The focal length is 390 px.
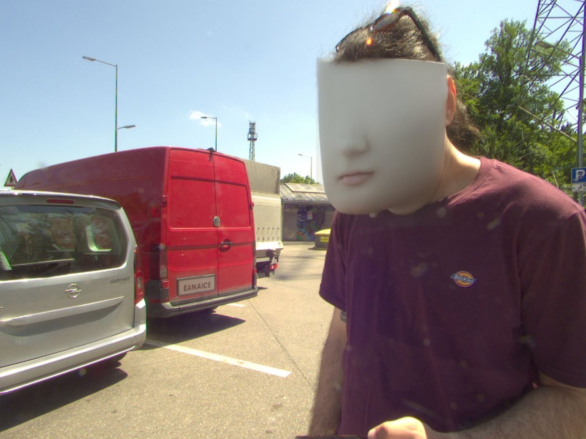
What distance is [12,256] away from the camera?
9.40 feet

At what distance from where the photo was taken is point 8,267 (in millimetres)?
2740

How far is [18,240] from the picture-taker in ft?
9.80

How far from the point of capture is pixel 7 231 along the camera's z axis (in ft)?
9.55

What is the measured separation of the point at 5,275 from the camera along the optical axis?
103 inches

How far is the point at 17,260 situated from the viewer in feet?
9.52

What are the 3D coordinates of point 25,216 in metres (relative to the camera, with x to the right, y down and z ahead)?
(-2.45, -0.03, 2.89)

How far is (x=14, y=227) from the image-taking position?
294 cm

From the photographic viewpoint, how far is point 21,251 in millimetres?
2761

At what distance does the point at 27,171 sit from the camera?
6.63 m
